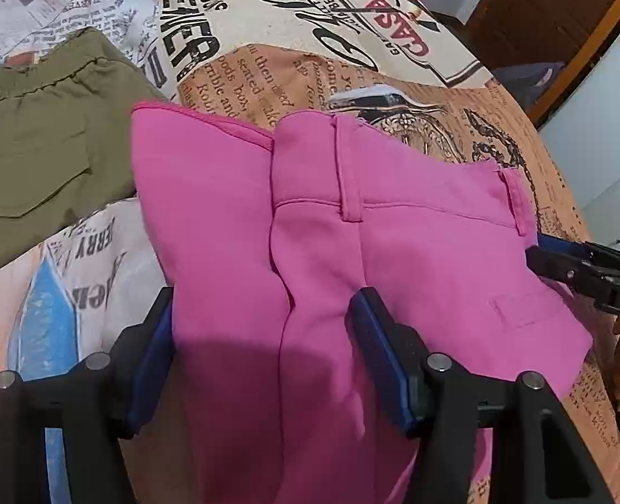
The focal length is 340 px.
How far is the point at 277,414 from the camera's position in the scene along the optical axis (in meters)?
0.098

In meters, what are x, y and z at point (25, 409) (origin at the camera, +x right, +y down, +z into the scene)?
(-0.063, 0.040, 0.052)

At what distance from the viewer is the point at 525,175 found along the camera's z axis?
275mm

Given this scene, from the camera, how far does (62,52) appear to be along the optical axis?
19.7cm

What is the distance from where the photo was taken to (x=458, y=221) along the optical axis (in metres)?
0.158

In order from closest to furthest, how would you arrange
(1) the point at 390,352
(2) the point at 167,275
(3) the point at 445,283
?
(1) the point at 390,352, (2) the point at 167,275, (3) the point at 445,283

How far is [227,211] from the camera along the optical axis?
123mm

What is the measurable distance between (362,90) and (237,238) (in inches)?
6.02

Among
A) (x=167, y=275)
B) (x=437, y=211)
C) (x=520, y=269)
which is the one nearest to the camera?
(x=167, y=275)

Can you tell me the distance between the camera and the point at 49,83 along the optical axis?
0.192m

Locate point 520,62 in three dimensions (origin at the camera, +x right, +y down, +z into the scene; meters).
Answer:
(1.308, -1.054, 1.518)

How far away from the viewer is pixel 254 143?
0.476ft

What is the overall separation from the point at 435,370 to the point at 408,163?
107 mm

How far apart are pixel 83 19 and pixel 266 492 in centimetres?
43.1

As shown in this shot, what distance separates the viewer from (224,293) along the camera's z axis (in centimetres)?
10.5

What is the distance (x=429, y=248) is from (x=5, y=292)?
0.716 feet

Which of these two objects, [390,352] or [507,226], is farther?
[507,226]

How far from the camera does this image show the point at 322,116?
0.145 metres

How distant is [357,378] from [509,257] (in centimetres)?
12.8

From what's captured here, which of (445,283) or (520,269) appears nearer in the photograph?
(445,283)

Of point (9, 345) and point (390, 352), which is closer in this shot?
point (390, 352)

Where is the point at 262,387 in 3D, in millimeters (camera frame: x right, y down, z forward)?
(-14, 42, 99)

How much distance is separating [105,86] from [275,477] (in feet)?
0.886
